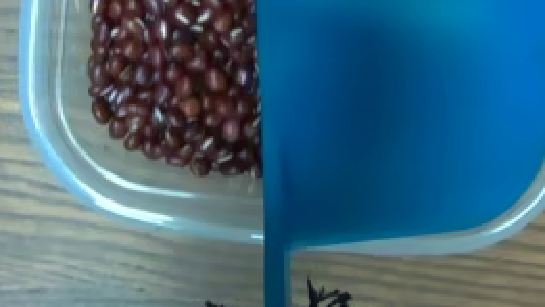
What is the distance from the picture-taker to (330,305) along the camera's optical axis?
0.277 m

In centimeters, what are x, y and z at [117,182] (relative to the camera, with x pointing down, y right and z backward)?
(0.8, -4.4, -19.8)

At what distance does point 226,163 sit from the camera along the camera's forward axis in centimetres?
21.6

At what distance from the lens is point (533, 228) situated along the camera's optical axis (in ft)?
0.898

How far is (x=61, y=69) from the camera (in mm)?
194

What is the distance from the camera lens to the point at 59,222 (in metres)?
0.268

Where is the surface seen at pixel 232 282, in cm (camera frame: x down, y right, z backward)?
(5.1, -1.5, -27.5)

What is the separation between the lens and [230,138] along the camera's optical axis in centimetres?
21.4

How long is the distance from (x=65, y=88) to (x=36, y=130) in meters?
0.016

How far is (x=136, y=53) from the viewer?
0.676ft

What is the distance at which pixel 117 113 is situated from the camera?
21.4 centimetres

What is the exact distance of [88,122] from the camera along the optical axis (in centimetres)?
22.4

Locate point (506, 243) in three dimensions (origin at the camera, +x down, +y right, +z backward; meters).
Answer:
(0.036, 0.095, -0.275)
